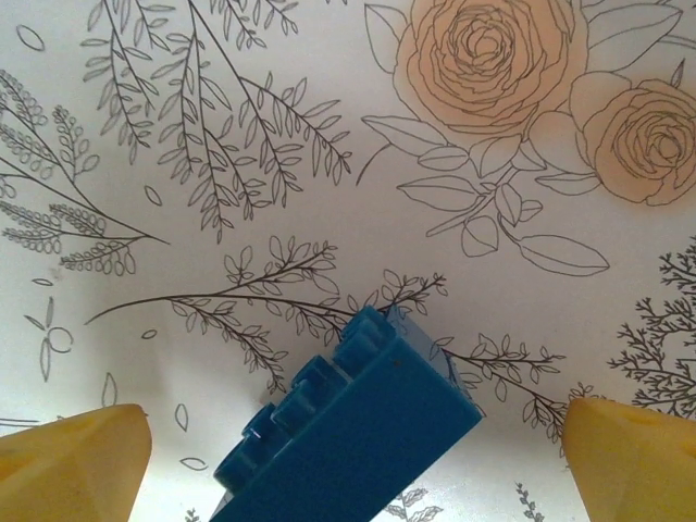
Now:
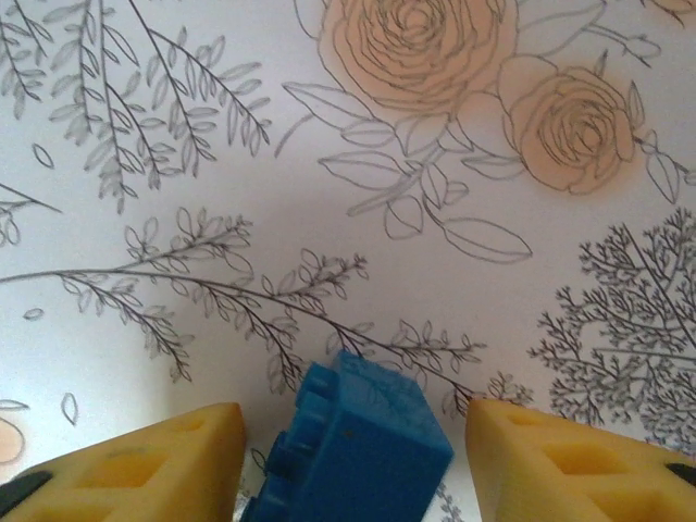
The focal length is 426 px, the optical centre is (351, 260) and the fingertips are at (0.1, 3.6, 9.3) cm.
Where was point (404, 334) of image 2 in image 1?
[483, 347]
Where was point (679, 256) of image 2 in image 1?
out of view
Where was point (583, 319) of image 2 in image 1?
[665, 329]
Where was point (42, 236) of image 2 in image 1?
[155, 266]
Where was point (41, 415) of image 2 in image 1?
[159, 422]
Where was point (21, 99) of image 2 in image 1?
[134, 147]
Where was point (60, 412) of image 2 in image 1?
[174, 420]
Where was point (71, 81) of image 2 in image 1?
[174, 128]
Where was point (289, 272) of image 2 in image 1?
[373, 291]
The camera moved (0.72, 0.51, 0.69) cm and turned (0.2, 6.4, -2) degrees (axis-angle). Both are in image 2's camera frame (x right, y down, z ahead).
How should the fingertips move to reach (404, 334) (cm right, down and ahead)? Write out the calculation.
In image 1: (483, 347)
Lens distortion: small
Without the rotation = (483, 347) rotated by (-0.2, -6.4, 2) degrees = (429, 350)
Disparity in x = 429 - 404 = 25 px
Pixels from centre = 429 - 351 = 78 px
Depth = (focal length * move right - pixels from centre * move ahead) / disparity = (426 * 0.72 - 78 * 0.69) / 25 = (306.72 - 53.82) / 25 = 252.9 / 25 = 10.1 cm
Right of the camera = (x - centre x) * depth / focal length = (404 - 351) * 10.1 / 426 = 1.3 cm
Down from the camera = (y - centre y) * depth / focal length = (334 - 260) * 10.1 / 426 = 1.8 cm
Offset = (right, down, depth) - fingertips = (1.3, 1.8, 10.1) - (0.1, 3.6, 9.3) = (1.2, -1.8, 0.8) cm
Is that point where the fingertips would close? maybe
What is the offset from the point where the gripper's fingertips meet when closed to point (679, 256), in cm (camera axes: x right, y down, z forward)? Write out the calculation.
In image 1: out of view, so can't triangulate
Depth by eye ≈ 9.5 cm
Right of the camera = (x - centre x) * depth / focal length = (679 - 351) * 9.5 / 426 = 7.3 cm
Down from the camera = (y - centre y) * depth / focal length = (256 - 260) * 9.5 / 426 = -0.1 cm
Offset = (right, down, depth) - fingertips = (7.3, -0.1, 9.5) - (0.1, 3.6, 9.3) = (7.2, -3.7, 0.2) cm
Is that point where the fingertips would close? no
